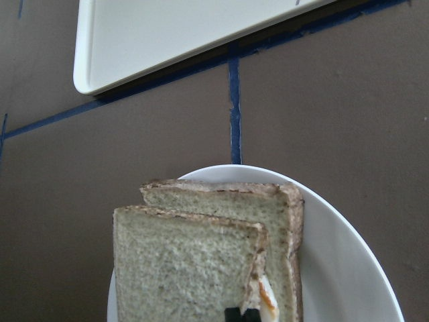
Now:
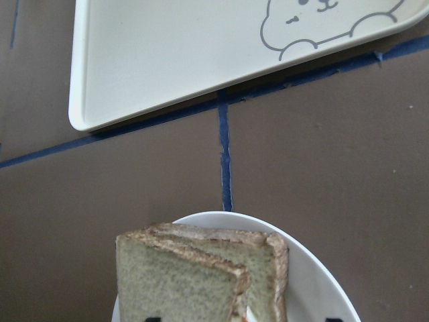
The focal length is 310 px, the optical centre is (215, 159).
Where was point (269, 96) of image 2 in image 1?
[285, 46]
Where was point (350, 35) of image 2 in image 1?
out of view
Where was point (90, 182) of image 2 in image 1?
[94, 147]
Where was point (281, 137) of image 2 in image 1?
[297, 89]
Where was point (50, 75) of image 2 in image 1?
[56, 42]
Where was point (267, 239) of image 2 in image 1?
[280, 187]
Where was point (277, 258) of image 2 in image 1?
[291, 208]
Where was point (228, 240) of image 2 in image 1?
[236, 190]
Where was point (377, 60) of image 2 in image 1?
[407, 0]
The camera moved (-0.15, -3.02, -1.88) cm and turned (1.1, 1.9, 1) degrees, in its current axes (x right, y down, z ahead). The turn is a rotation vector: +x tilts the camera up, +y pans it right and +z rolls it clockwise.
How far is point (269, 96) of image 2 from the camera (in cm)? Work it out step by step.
In image 1: (285, 46)
Lens distortion: small
With the camera's turn undone = (285, 46) rotated by (-1.1, -1.9, -1) degrees = (272, 52)
Parallax in y = 52 - 96 = -44 px
Pixels from centre = 52 - 159 = -107 px
Depth = (focal length * move down - pixels from centre * move ahead) / parallax = (310 * (-3.02) - (-107) * (-1.88)) / (-44) = (-936.2 - 201.16) / (-44) = -1137.36 / (-44) = 25.8 cm
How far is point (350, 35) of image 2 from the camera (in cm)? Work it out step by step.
In image 1: out of view, so can't triangulate
Depth: about 23.5 cm
